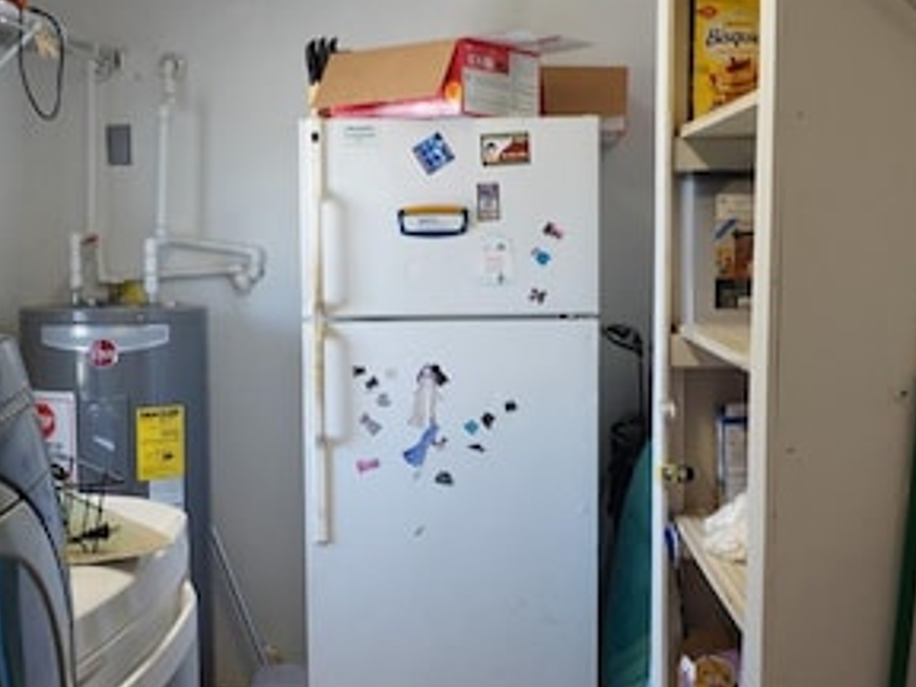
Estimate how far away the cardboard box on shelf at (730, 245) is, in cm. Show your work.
Opposite edges: (733, 182), (733, 309)
Physical size ≈ 23.7 cm
Size in pixels = 309 − 182 = 127 px
Focal length ≈ 1130 px
Distance = focal length × physical size ÷ size in pixels = 1130 × 23.7 ÷ 127 = 210.9 cm
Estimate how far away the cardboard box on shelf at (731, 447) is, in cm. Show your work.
Opposite edges: (732, 402), (731, 499)
Physical size ≈ 17.9 cm
Size in pixels = √((732 − 731)² + (499 − 402)²) = 97 px
Distance = focal length × physical size ÷ size in pixels = 1130 × 17.9 ÷ 97 = 208.5 cm
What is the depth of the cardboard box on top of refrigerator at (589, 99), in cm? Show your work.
Opposite edges: (540, 104), (628, 104)
Physical size ≈ 22.7 cm
Size in pixels = 628 − 540 = 88 px
Distance = focal length × physical size ÷ size in pixels = 1130 × 22.7 ÷ 88 = 291.5 cm
